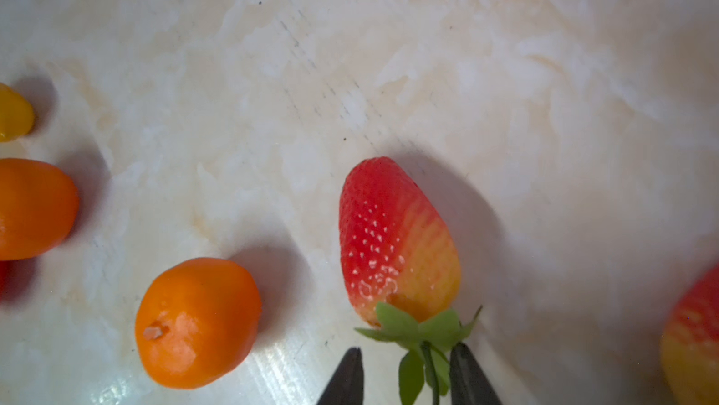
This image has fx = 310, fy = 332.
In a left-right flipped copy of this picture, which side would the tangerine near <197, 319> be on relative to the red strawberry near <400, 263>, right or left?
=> right
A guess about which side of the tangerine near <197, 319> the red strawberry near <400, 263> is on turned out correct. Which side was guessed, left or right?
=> right
